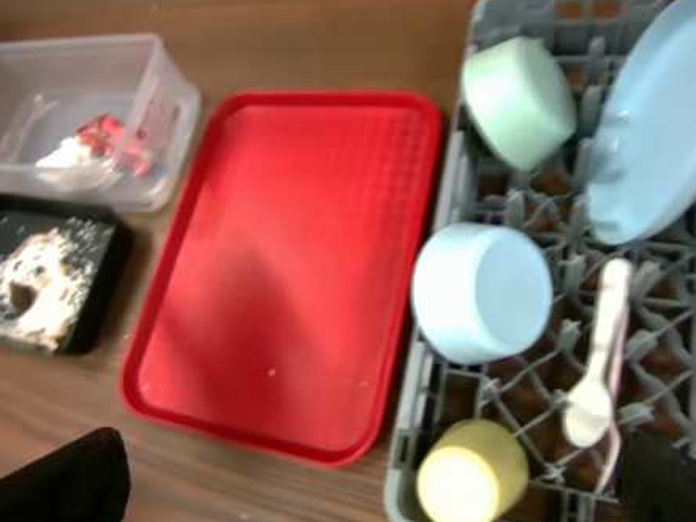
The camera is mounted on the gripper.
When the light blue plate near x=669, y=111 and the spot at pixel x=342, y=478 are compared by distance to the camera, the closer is the light blue plate near x=669, y=111.
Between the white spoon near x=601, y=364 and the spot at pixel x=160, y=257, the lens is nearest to the white spoon near x=601, y=364.
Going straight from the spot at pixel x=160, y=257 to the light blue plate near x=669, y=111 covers 52.9 cm.
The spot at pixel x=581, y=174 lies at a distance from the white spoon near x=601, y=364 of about 17.3 cm.
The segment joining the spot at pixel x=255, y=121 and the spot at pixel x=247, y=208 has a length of 12.1 cm.
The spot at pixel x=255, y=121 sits 65.2 cm from the camera.
